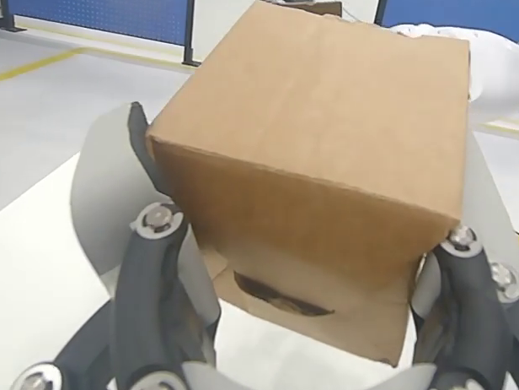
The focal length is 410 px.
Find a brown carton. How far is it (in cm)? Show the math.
Location: (312, 151)
Opposite edges: (168, 104), (459, 217)
Apparent size = sqrt((459 - 168)^2 + (217 - 104)^2) = 312 px
Physical size ≈ 7.4 cm
Depth = focal length * physical size / apparent size = 410 * 7.4 / 312 = 9.7 cm
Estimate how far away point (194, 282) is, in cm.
9.2
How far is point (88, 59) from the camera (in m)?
2.988
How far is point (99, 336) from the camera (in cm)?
7.9
